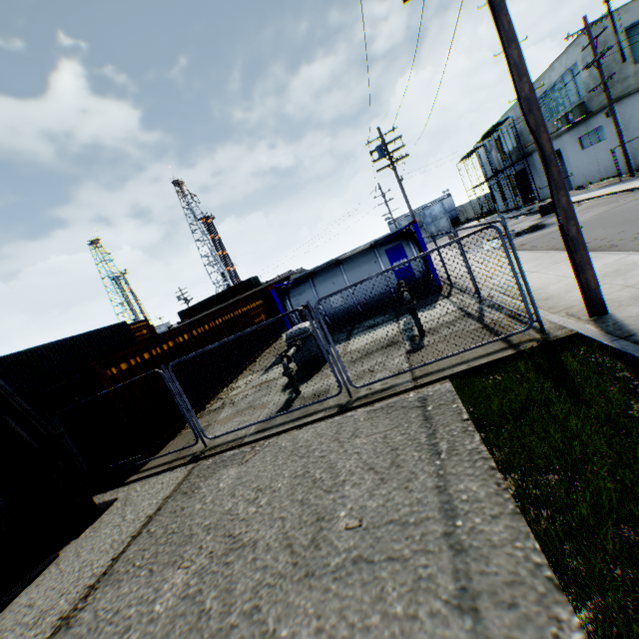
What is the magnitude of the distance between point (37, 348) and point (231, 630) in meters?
25.9

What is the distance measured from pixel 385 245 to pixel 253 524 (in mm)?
11999

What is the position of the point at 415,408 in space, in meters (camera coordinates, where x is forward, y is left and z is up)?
(4.18, -1.26, -1.17)

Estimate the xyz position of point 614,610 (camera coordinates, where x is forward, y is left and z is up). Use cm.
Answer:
(189, -175, -173)

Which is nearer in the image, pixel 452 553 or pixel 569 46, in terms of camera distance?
pixel 452 553

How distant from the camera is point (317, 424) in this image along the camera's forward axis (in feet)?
16.4

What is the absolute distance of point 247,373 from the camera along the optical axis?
45.6 feet

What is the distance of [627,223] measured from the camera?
438 inches

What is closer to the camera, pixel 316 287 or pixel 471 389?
pixel 471 389

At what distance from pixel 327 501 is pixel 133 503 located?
3.83 metres

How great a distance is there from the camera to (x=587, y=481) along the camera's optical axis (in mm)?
2812

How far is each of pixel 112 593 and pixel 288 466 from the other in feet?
7.05

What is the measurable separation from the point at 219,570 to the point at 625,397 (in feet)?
15.0

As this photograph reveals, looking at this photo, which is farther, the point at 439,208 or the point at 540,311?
the point at 439,208

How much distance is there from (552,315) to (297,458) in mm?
5621

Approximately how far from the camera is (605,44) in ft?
68.0

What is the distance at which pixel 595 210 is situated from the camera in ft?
52.7

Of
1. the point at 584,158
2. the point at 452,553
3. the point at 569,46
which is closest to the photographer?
the point at 452,553

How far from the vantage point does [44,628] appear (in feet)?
10.7

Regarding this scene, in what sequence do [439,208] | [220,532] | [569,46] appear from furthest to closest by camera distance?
[439,208] → [569,46] → [220,532]

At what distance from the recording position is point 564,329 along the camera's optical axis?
18.1 feet

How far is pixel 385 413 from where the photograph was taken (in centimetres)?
439

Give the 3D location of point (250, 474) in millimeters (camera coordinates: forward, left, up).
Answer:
(4418, 960, -2147)
